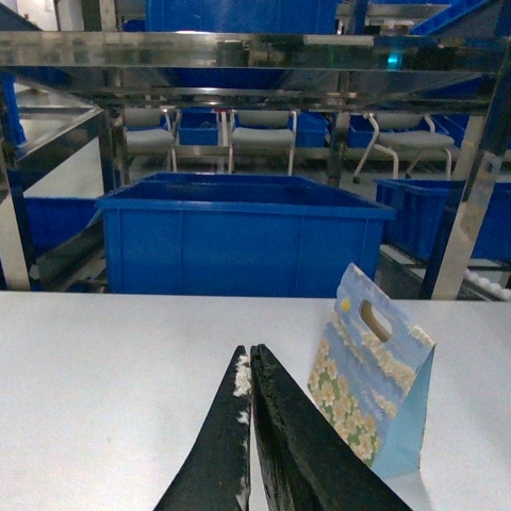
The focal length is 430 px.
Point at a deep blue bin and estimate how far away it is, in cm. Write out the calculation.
Location: (183, 234)
Edge pixels: (106, 232), (380, 238)
Size in the image = sqrt((380 - 106)**2 + (238 - 232)**2) = 274 px
True size ~ 44.2 cm
Distance = focal length * true size / size in the image = 430 * 44.2 / 274 = 69.4 cm
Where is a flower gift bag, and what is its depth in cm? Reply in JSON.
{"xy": [369, 377], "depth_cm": 36.7}
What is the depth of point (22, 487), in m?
0.372
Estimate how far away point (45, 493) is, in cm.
36.7
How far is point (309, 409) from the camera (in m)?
0.077
